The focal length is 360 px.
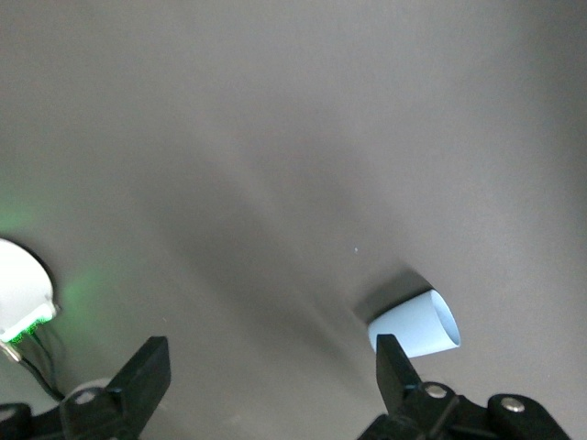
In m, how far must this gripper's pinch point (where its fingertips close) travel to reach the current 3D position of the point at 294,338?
0.421

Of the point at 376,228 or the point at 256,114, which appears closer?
the point at 256,114

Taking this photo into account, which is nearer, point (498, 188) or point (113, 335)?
point (498, 188)

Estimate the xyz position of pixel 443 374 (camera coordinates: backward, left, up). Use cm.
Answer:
(-55.8, -23.2, -23.8)

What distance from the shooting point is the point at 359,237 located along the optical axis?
475 millimetres

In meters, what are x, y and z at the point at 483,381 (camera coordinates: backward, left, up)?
(-0.552, -0.294, -0.247)

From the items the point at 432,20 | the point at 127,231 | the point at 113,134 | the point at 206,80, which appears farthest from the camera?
the point at 127,231

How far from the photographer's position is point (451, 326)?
51.5cm

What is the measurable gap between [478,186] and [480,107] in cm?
9.2

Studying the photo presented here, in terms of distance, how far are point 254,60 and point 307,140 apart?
10.8 cm

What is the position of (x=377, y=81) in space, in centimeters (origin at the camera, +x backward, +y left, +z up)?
(-38.9, -8.9, 15.7)

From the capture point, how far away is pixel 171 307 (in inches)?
22.68

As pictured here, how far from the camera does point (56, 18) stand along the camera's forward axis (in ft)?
1.339

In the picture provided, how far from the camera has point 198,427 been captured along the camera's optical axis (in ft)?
2.327

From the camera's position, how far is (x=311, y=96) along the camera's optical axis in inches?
15.98

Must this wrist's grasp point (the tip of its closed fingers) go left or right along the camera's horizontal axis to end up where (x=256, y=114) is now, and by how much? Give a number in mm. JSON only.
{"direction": "left", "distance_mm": 37}

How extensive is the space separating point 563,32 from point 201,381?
71.1 centimetres

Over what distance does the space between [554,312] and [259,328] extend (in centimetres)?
42.5

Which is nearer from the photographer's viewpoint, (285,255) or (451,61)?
(451,61)

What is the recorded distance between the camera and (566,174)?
403 mm

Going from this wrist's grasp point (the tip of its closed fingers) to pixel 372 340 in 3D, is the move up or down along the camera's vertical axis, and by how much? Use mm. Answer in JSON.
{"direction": "down", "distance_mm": 113}

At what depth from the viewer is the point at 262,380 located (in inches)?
24.42

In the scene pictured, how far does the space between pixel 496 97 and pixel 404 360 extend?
1.183 ft

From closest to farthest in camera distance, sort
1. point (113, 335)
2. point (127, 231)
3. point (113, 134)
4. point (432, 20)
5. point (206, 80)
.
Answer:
point (432, 20) → point (206, 80) → point (113, 134) → point (127, 231) → point (113, 335)

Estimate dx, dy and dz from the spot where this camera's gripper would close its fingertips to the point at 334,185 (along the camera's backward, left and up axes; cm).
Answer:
(-28.4, -5.8, 11.1)

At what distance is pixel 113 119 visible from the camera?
0.451 metres

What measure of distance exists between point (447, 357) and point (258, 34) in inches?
20.35
